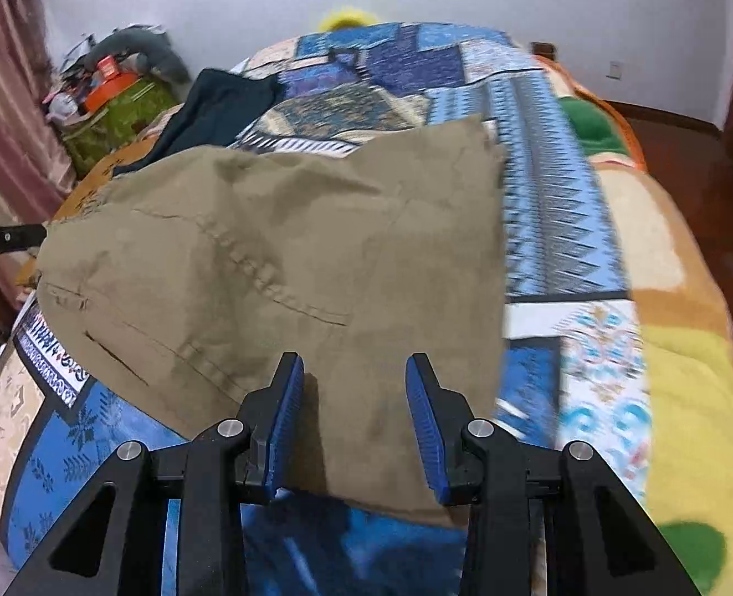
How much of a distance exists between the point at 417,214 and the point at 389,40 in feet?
1.904

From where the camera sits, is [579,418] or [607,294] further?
[607,294]

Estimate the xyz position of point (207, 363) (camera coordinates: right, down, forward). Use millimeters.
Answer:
(-62, 26, 122)

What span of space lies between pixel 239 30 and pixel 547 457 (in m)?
1.764

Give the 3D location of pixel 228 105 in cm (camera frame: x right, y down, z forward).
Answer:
(-23.4, -32.7, 48.4)

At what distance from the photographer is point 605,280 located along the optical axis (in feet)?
0.529

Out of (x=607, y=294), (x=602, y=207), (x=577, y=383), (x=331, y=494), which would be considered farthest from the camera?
(x=602, y=207)

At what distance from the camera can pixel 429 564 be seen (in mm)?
96

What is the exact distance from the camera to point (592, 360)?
0.136 meters

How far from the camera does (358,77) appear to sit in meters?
0.535

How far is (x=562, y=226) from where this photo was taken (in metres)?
0.199

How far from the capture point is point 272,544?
0.325ft

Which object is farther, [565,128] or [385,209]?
[565,128]

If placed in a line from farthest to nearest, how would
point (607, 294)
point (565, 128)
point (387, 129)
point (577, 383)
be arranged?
point (387, 129) → point (565, 128) → point (607, 294) → point (577, 383)

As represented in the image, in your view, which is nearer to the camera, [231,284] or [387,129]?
[231,284]

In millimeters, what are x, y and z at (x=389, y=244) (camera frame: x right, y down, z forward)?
(13, -30, 193)

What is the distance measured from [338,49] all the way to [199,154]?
571mm

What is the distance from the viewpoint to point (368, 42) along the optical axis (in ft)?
1.923

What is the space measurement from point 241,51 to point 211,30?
0.202 metres

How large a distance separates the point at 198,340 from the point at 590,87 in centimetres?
184.9

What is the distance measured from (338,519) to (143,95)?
1.828 m

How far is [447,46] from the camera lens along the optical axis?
484 mm

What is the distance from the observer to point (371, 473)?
115 millimetres
